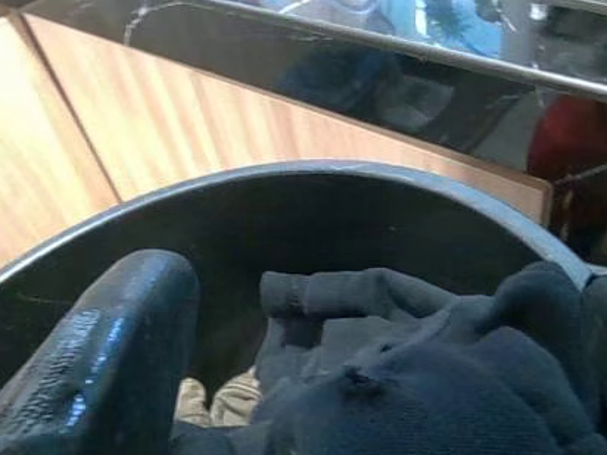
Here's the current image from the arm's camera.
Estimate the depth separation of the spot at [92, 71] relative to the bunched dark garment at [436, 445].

81.4cm.

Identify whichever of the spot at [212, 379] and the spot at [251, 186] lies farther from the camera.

The spot at [212, 379].

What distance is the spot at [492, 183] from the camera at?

53.1cm.

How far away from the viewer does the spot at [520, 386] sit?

13.1cm.

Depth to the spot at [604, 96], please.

38.0cm.

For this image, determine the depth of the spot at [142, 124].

94.0cm.

